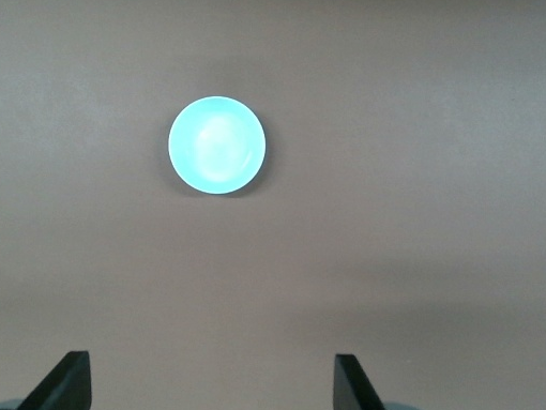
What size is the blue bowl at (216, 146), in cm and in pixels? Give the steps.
True size ≈ 12.3 cm
Edges: (217, 96), (217, 194)
Size in pixels = 194 − 96 = 98 px
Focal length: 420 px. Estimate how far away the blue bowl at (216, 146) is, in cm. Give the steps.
Distance from the camera = focal length × true size / size in pixels = 420 × 12.3 / 98 = 52.7 cm
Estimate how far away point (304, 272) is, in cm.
57.1
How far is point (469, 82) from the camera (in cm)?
54.5
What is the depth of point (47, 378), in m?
0.127
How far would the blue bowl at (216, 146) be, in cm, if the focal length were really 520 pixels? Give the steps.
Distance from the camera = focal length × true size / size in pixels = 520 × 12.3 / 98 = 65.3 cm
